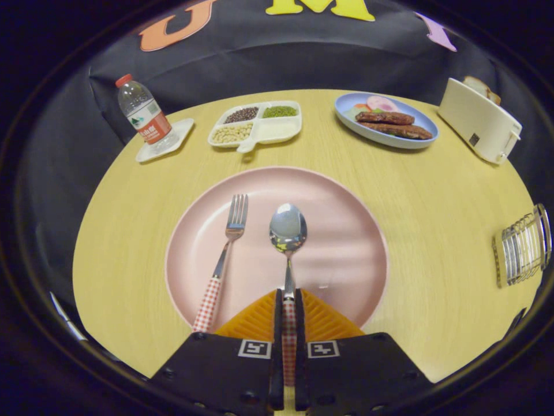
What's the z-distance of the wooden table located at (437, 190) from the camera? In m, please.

About 0.191 meters from the camera.

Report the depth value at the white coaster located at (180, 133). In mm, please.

Its depth is about 329 millimeters.

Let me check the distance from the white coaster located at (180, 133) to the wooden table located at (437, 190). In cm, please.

Just about 48.1 centimeters.

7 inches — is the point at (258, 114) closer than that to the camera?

no

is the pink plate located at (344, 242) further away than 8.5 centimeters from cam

yes

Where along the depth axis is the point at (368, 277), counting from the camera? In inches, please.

It's roughly 5.5 inches from the lens.

